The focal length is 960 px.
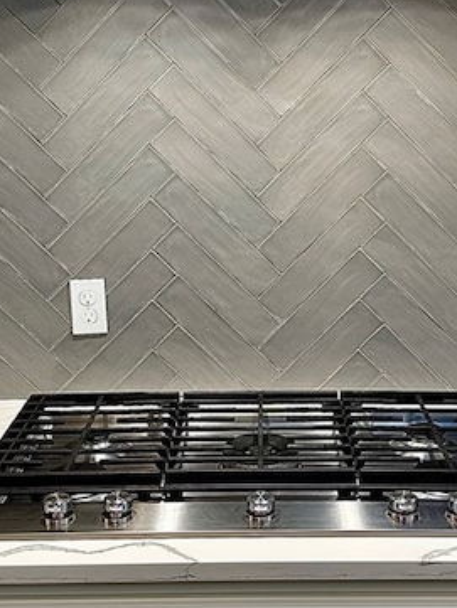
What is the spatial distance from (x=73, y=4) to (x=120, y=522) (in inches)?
38.9

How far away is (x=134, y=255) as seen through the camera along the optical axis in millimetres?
1934

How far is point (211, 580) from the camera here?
1366 millimetres

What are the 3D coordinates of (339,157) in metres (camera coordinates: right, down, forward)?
(0.22, -0.29, 1.89)

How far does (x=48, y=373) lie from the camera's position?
6.53ft

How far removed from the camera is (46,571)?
4.46ft

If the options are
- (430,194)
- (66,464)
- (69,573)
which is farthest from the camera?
(430,194)

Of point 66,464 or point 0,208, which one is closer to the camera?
point 66,464

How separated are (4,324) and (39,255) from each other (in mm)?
160

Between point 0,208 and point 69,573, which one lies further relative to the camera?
point 0,208

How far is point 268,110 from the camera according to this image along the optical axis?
1.87 m

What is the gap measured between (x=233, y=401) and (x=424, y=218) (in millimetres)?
529

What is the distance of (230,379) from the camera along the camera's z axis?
78.1 inches

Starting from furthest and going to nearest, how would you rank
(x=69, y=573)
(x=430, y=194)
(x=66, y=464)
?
(x=430, y=194)
(x=66, y=464)
(x=69, y=573)

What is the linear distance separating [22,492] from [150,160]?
2.31 feet

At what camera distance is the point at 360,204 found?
1.90 m

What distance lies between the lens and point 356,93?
73.3 inches

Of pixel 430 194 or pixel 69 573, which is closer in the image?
pixel 69 573

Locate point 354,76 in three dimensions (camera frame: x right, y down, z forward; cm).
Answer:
(25, -45, 186)

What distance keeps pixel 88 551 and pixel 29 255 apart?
0.73m

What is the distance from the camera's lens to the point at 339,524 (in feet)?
4.70

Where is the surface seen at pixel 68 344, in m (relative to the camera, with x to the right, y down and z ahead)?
(-0.32, 0.08, 1.98)

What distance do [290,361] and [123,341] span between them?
342 millimetres
